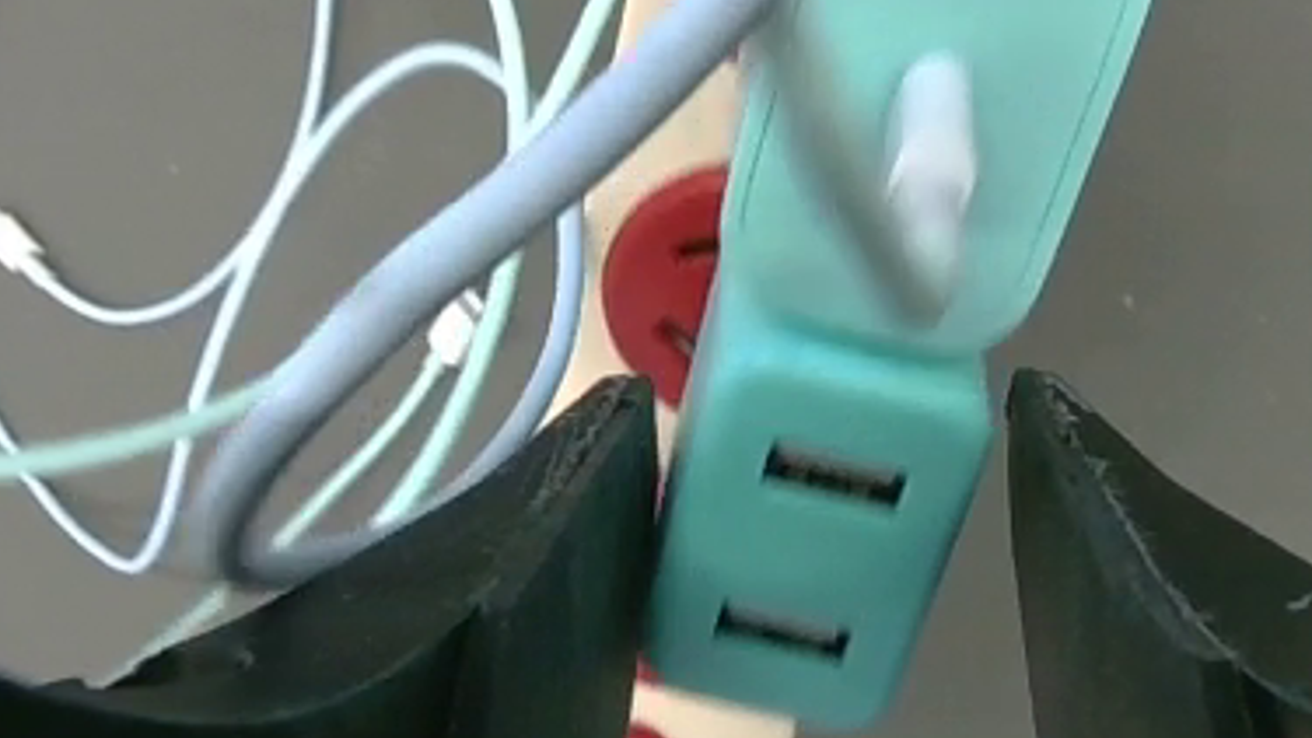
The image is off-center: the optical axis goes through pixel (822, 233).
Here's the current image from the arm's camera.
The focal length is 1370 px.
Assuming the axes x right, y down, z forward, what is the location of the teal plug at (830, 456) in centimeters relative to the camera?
(0.1, 1.9, 11.8)
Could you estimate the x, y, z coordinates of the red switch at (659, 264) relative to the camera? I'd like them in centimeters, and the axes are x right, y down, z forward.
(-1.9, 0.4, 16.0)
